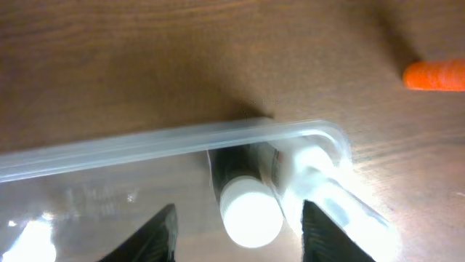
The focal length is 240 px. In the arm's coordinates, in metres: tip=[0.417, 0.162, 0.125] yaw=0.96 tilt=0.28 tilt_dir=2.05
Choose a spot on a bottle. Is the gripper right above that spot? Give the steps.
Bottle: pixel (249, 207)
Going straight down, the gripper lands at: (222, 185)
Gap right in the picture ~ 0.012 m
Gap up in the picture ~ -0.009 m
Picture right, in the arm's axes = (cos(yaw), sin(yaw)) = (cos(0.96), sin(0.96)) = (0.574, 0.819)
Picture up, in the arm's axes = (-sin(yaw), cos(yaw)) = (-0.819, 0.574)
Move = gap right * picture right + gap up * picture up = 0.012 * (0.574, 0.819) + (-0.009) * (-0.819, 0.574) = (0.014, 0.005) m
New position = tip + move = (0.417, 0.162) + (0.014, 0.005) = (0.431, 0.167) m
Length of the move = sqrt(0.014**2 + 0.005**2) = 0.015 m
Lined up (within 0.02 m)? 0.015 < 0.02, so yes
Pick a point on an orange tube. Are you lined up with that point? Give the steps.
Orange tube: pixel (429, 76)
Going straight down, the gripper lands at: (222, 185)
Gap right in the picture ~ 0.195 m
Gap up in the picture ~ 0.062 m
Picture right, in the arm's axes = (cos(yaw), sin(yaw)) = (cos(0.96), sin(0.96)) = (0.574, 0.819)
Picture up, in the arm's axes = (-sin(yaw), cos(yaw)) = (-0.819, 0.574)
Move = gap right * picture right + gap up * picture up = 0.195 * (0.574, 0.819) + 0.062 * (-0.819, 0.574) = (0.061, 0.195) m
New position = tip + move = (0.417, 0.162) + (0.061, 0.195) = (0.478, 0.357) m
Length of the move = sqrt(0.061**2 + 0.195**2) = 0.204 m
Lined up (within 0.02 m)? 0.204 >= 0.02, so no
